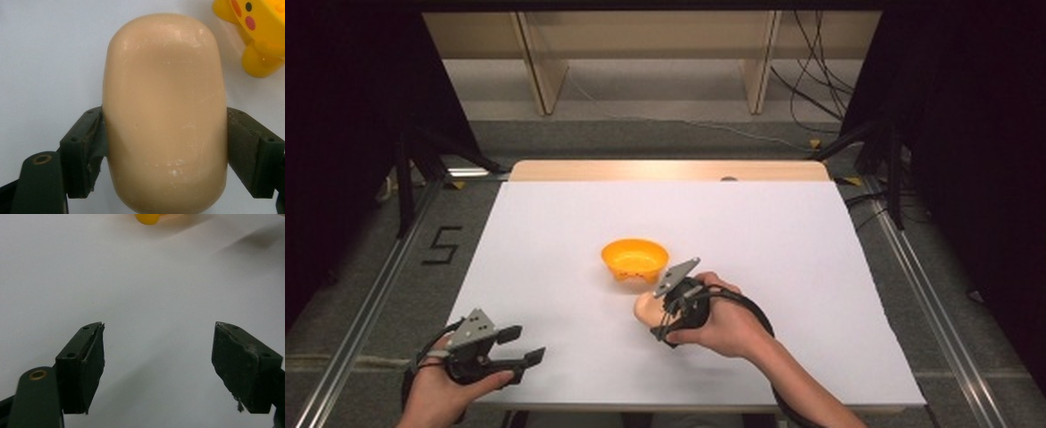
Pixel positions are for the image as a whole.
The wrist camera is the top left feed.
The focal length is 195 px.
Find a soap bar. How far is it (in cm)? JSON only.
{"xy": [166, 116], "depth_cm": 7.6}
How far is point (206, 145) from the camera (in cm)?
7.8
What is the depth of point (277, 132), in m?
0.152
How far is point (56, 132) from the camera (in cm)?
14.9
